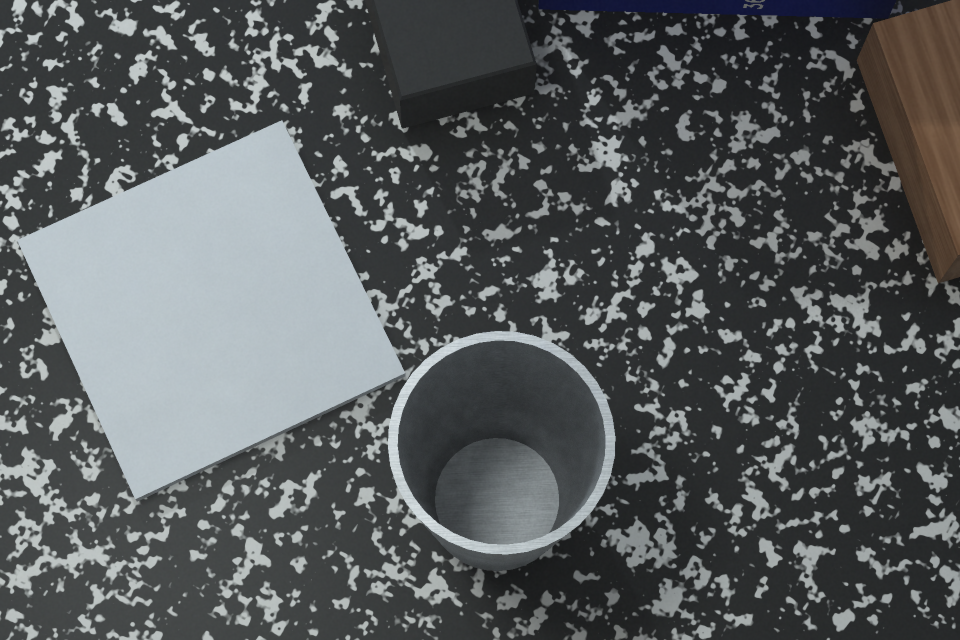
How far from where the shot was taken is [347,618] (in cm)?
87.0

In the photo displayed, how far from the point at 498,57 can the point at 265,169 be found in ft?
0.305

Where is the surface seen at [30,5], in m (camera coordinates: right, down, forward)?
(-0.163, -0.114, 0.924)

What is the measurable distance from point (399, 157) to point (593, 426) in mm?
160

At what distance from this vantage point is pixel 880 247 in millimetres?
904

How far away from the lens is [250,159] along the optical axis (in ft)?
2.969

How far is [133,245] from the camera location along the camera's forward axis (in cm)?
89.7

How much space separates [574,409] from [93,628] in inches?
7.42

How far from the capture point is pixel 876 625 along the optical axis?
0.871 meters

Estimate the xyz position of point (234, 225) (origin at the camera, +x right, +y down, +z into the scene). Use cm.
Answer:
(-8.7, -3.3, 89.9)

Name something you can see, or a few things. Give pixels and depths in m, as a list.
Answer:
- cup (501, 447): 0.881 m

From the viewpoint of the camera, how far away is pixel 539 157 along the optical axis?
2.989ft

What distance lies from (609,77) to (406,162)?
0.262ft

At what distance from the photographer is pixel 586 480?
2.663 ft

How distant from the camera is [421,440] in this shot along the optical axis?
2.709 ft
